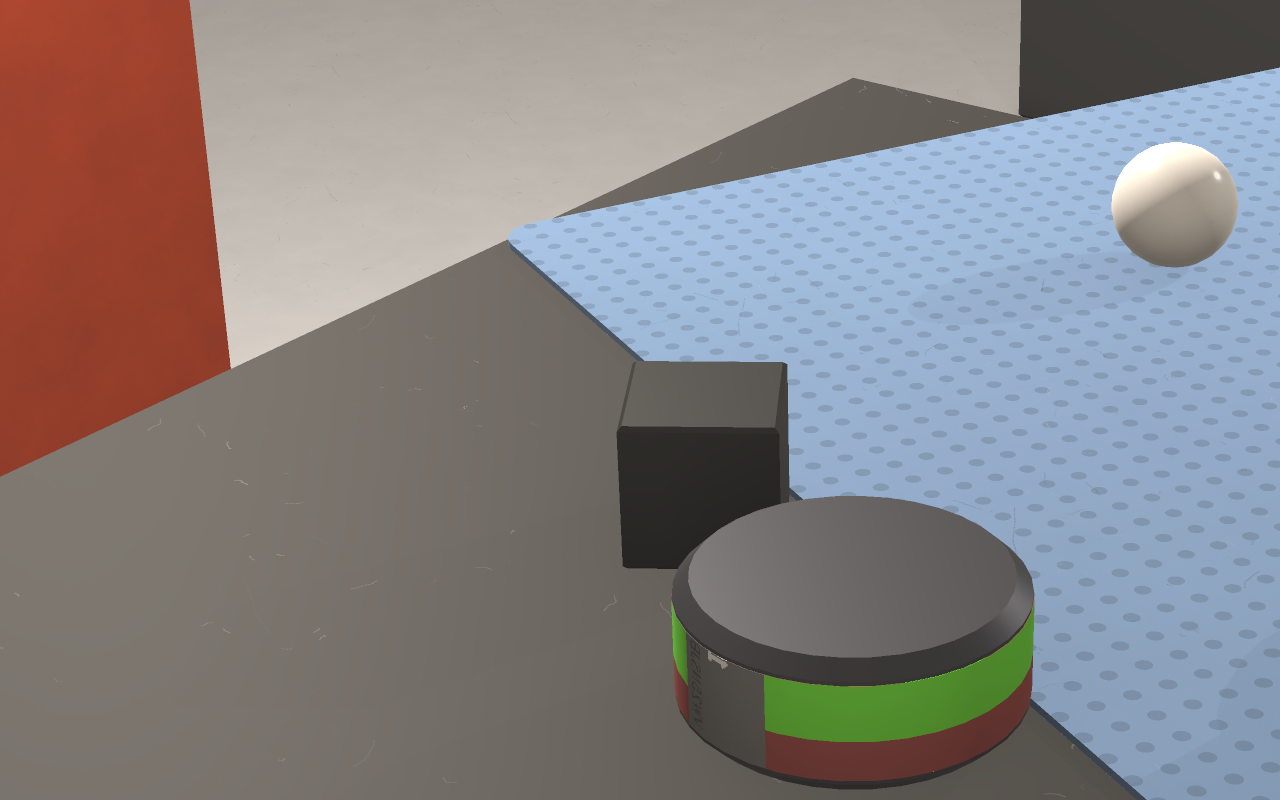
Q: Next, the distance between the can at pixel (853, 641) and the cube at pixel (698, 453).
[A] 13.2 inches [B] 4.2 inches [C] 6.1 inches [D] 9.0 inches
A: B
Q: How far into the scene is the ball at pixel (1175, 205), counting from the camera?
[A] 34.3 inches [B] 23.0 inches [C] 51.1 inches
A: A
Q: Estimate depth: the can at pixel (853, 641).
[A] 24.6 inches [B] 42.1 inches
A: A
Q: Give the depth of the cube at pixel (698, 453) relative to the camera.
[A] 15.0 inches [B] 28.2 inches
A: B
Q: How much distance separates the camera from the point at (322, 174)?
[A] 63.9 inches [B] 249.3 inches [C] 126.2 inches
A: C
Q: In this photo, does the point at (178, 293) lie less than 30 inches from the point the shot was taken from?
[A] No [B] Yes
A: A
